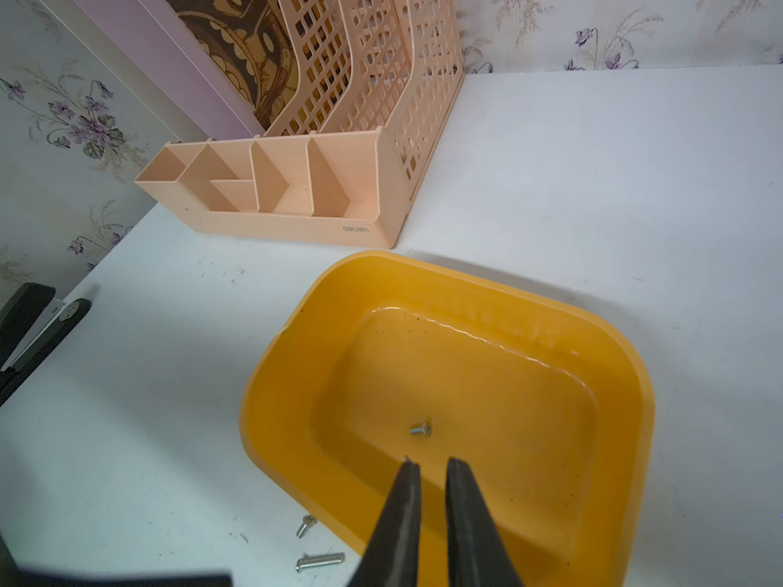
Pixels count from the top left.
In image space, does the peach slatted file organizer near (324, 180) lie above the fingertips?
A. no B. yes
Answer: B. yes
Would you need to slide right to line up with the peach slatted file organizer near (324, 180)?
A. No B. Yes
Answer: A. No
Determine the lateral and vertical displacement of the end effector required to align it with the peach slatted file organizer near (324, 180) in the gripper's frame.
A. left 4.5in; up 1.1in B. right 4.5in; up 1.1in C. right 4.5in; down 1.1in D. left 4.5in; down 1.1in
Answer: A. left 4.5in; up 1.1in
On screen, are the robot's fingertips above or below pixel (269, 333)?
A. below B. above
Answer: A. below
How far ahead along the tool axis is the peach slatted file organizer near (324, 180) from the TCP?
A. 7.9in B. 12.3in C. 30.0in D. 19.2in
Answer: B. 12.3in
